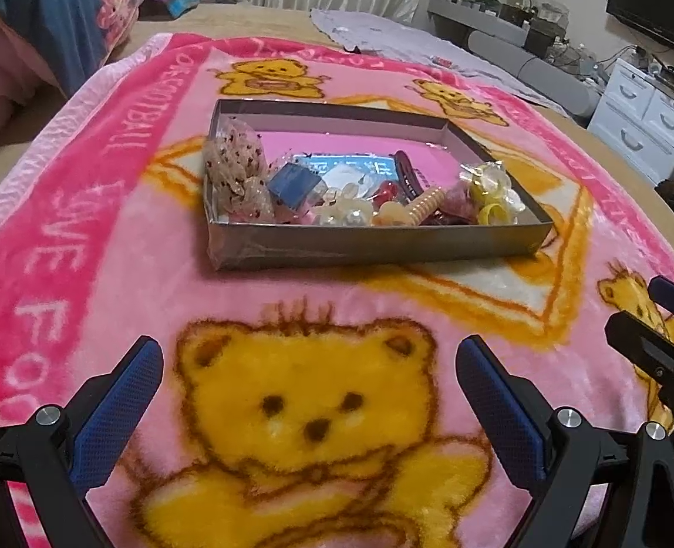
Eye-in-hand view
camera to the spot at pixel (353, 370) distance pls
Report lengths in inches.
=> 8 in
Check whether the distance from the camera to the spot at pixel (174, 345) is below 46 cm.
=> yes
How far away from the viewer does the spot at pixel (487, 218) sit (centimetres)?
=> 30 cm
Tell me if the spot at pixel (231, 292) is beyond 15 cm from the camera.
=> yes
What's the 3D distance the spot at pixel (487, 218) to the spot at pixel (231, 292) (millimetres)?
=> 227 mm
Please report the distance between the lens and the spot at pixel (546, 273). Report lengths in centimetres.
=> 31 cm
